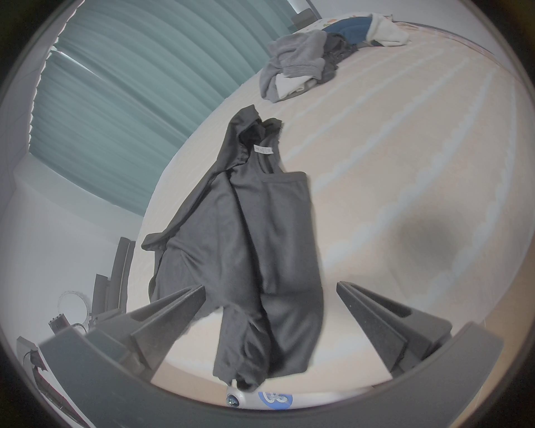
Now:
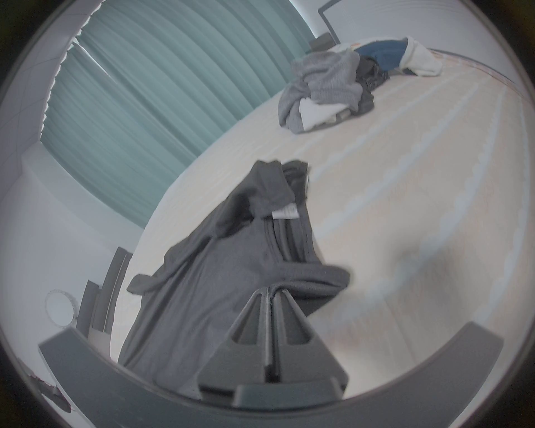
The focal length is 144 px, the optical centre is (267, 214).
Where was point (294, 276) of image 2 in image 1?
[268, 180]
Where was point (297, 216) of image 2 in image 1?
[271, 152]
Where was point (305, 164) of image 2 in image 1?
[280, 121]
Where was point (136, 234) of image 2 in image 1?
[138, 221]
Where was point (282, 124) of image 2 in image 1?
[264, 96]
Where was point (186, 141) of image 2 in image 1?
[177, 124]
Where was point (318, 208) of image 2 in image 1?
[285, 145]
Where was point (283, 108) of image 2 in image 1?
[263, 83]
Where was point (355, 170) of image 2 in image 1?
[312, 119]
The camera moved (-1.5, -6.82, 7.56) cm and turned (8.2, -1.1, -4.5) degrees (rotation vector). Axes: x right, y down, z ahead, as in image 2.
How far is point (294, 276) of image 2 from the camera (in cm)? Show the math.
Same point in image 1: (268, 180)
Lens distortion: small
Without the rotation = (268, 180) rotated by (-8.2, 1.1, 4.5) degrees = (273, 201)
Parallax in y = 201 - 276 = -75 px
Pixels from centre = 201 - 214 = -13 px
Depth = (focal length · move down - pixels from centre · move ahead) / parallax = (144 · (-6.82) - (-13) · 7.56) / (-75) = (-982.08 - (-98.28)) / (-75) = -883.8 / (-75) = 11.8 cm
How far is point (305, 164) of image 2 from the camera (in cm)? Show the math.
Same point in image 1: (280, 121)
Lens distortion: too large to triangulate
Estimated depth ≈ 18.8 cm
